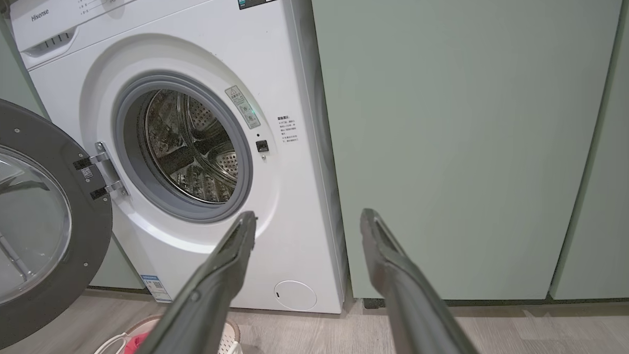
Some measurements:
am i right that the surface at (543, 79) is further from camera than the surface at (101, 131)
nope
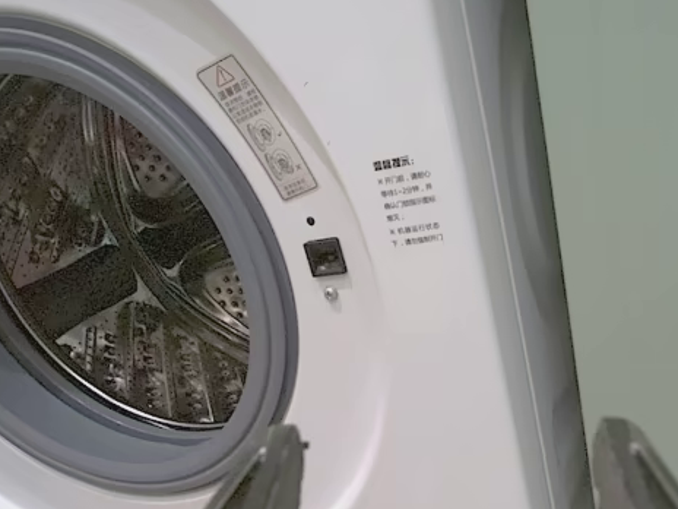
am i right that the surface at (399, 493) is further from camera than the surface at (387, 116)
yep
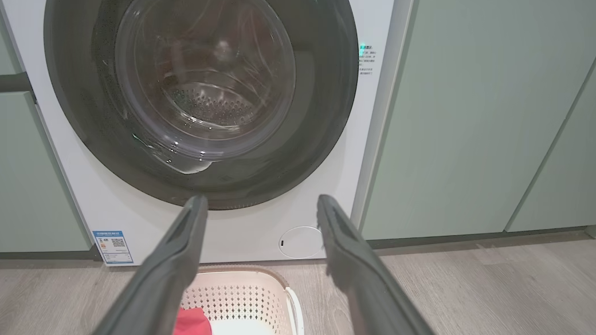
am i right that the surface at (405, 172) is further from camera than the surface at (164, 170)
yep
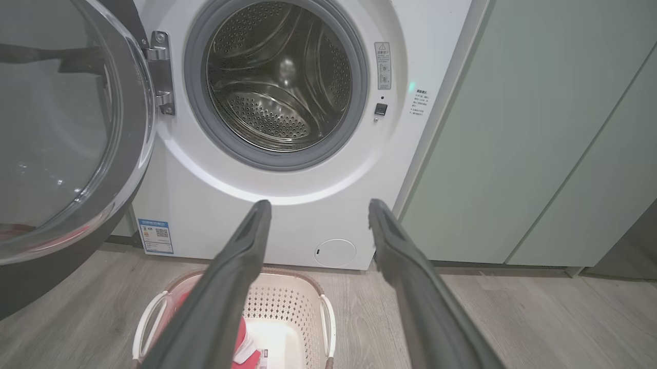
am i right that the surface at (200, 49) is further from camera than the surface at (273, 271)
nope
